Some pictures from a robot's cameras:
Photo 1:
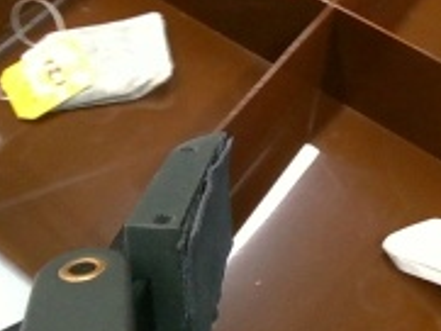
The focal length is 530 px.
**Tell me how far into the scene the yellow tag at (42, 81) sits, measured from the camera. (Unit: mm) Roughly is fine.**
218 mm

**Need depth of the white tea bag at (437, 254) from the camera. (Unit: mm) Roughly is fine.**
171 mm

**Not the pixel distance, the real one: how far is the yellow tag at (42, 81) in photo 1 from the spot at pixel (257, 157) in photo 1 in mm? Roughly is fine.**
91 mm

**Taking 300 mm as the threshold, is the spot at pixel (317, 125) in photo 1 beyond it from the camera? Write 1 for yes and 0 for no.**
0

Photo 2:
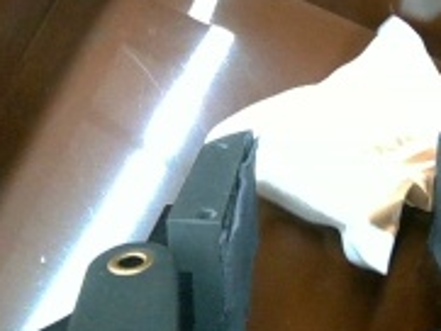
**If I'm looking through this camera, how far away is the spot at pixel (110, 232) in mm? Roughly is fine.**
127 mm

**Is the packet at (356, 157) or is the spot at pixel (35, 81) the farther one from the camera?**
the spot at pixel (35, 81)

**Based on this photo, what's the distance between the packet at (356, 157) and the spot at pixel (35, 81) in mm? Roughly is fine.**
80 mm

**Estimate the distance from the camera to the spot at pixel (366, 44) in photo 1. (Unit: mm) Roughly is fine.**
181 mm

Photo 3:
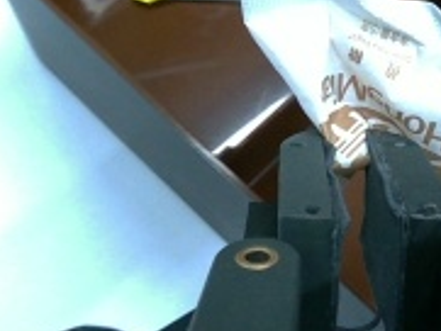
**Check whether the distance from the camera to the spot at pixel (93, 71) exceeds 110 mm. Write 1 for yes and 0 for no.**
1

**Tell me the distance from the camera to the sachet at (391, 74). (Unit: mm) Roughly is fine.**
97 mm

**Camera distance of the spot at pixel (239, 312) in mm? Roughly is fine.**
59 mm

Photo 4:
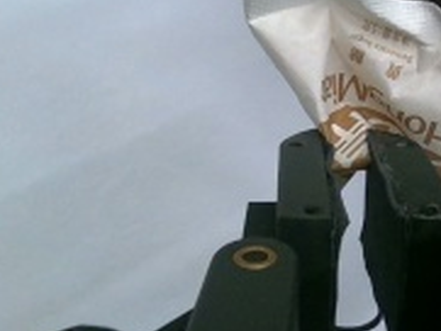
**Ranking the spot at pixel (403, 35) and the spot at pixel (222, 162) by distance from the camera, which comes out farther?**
the spot at pixel (222, 162)

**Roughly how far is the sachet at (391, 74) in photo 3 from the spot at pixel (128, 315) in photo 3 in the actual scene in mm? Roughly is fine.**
118 mm

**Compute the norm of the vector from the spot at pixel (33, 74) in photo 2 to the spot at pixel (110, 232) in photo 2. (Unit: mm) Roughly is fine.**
43 mm

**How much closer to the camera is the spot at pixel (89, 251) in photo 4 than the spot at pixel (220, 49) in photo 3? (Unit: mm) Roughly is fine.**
51 mm

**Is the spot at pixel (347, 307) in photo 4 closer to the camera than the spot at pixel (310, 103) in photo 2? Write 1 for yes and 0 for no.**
0

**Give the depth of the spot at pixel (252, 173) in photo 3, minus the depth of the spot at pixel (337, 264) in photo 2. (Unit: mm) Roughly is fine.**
54 mm

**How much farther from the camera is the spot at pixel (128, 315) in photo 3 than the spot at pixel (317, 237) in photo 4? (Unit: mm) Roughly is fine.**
101 mm

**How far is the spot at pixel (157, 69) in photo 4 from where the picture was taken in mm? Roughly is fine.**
176 mm

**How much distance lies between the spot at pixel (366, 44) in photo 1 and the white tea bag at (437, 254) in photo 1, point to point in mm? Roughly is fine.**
77 mm

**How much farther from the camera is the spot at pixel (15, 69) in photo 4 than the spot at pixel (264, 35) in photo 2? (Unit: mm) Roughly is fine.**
45 mm

